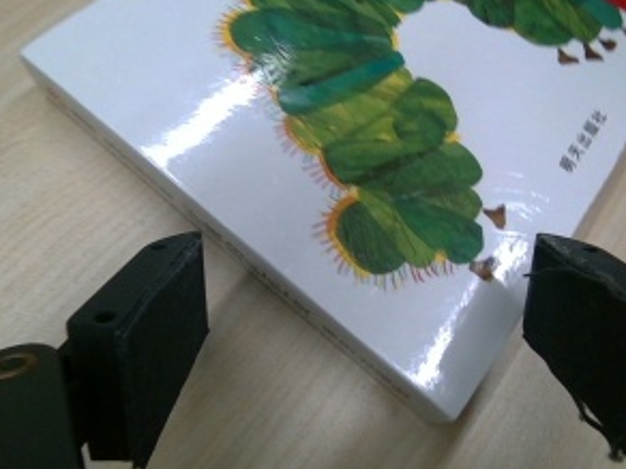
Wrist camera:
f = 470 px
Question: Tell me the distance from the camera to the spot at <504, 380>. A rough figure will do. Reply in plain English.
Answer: From the lens, the spot at <504, 380> is about 112 mm away.

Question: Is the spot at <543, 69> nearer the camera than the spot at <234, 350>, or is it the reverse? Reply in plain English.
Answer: Comparing the spot at <543, 69> and the spot at <234, 350>, the smaller distance from the camera belongs to the spot at <234, 350>.

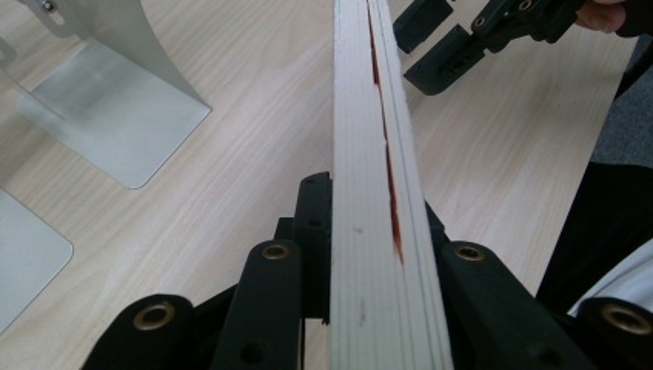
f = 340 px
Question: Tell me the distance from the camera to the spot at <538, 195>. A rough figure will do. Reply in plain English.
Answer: From the lens, the spot at <538, 195> is about 239 mm away.

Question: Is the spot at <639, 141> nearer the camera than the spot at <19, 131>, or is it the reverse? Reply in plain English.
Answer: Comparing the spot at <639, 141> and the spot at <19, 131>, the smaller distance from the camera belongs to the spot at <19, 131>.

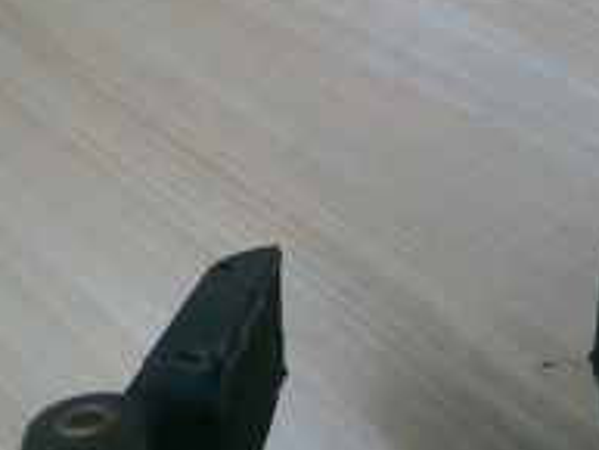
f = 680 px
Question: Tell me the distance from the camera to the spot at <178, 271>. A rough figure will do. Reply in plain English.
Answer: From the lens, the spot at <178, 271> is about 157 mm away.

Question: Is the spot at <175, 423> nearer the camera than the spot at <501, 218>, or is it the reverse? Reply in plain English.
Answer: Comparing the spot at <175, 423> and the spot at <501, 218>, the smaller distance from the camera belongs to the spot at <175, 423>.

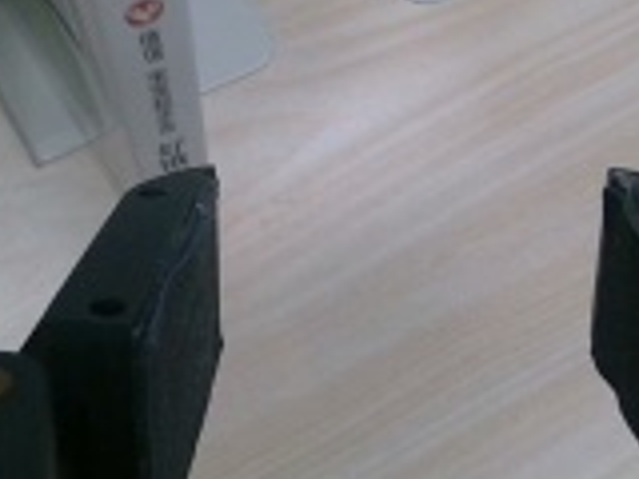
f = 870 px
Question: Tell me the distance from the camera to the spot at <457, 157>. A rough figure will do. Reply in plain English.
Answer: From the lens, the spot at <457, 157> is about 271 mm away.

